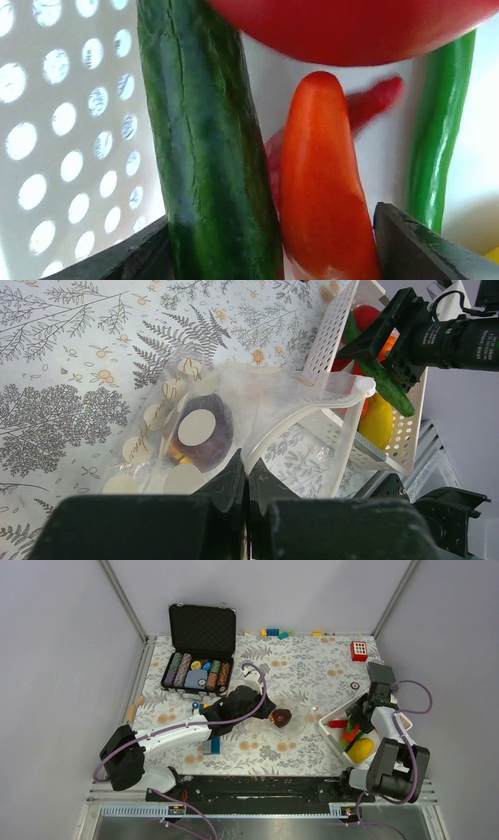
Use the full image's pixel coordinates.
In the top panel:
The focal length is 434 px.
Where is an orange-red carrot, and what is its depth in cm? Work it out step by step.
Position in the image: (325, 197)
Edge pixels: (286, 251), (372, 231)
Size in the image = √((372 - 286)² + (251 - 231)²) = 88 px
Actual size ≈ 2.4 cm
Distance = focal length · actual size / size in the image = 434 · 2.4 / 88 = 11.8 cm
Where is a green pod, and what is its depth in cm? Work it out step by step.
Position in the image: (441, 130)
Edge pixels: (413, 124), (459, 132)
Size in the image = √((459 - 413)² + (132 - 124)²) = 47 px
Actual size ≈ 1.6 cm
Distance = focal length · actual size / size in the image = 434 · 1.6 / 47 = 14.8 cm
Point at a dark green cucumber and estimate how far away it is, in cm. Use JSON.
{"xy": [211, 167], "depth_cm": 10.0}
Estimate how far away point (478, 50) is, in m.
0.141
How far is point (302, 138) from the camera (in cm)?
11.0
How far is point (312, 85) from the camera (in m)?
0.113
